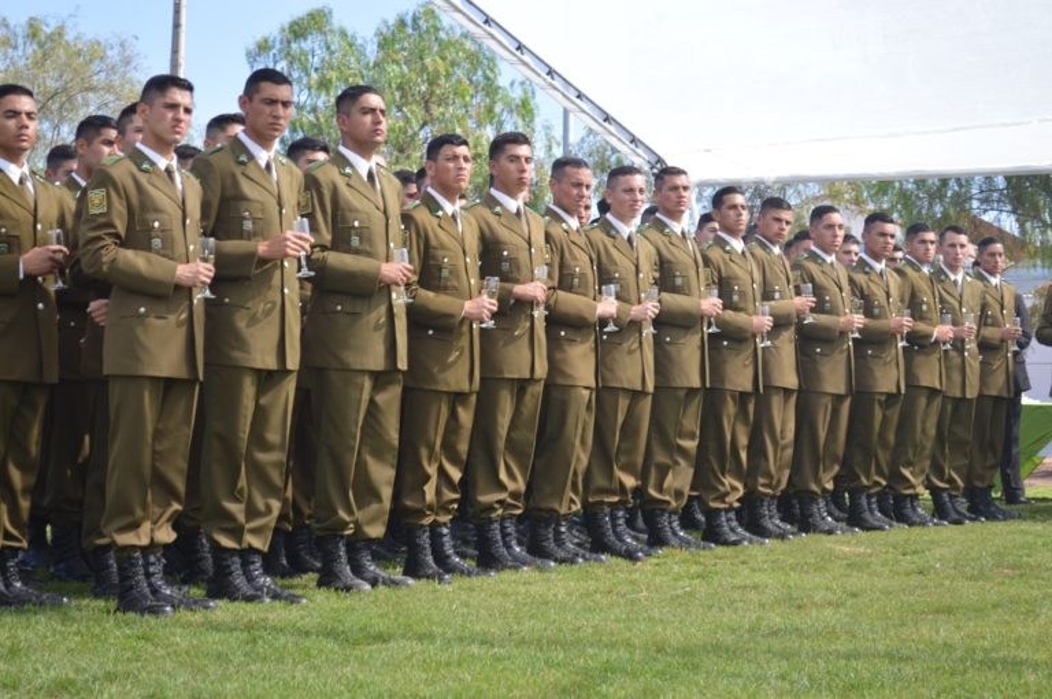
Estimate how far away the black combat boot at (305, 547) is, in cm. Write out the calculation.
Endpoints: (295, 527), (307, 573)
True span ≈ 18.7 cm
Apparent span = √((307 - 295)² + (573 - 527)²) = 48 px
Focal length ≈ 2390 px
Distance from the camera = focal length · true span / apparent span = 2390 · 18.7 / 48 = 931.1 cm
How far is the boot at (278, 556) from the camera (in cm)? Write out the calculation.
Endpoints: (276, 529), (283, 578)
True span ≈ 19.2 cm
Apparent span = √((283 - 276)² + (578 - 529)²) = 49 px
Distance from the camera = focal length · true span / apparent span = 2390 · 19.2 / 49 = 936.5 cm
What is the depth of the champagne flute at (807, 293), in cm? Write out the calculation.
Endpoints: (806, 282), (811, 321)
True span ≈ 20.0 cm
Apparent span = √((811 - 806)² + (321 - 282)²) = 39 px
Distance from the camera = focal length · true span / apparent span = 2390 · 20.0 / 39 = 1225.6 cm
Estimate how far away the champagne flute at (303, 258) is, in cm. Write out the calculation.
Endpoints: (300, 216), (305, 278)
True span ≈ 21.0 cm
Apparent span = √((305 - 300)² + (278 - 216)²) = 62 px
Distance from the camera = focal length · true span / apparent span = 2390 · 21.0 / 62 = 809.5 cm
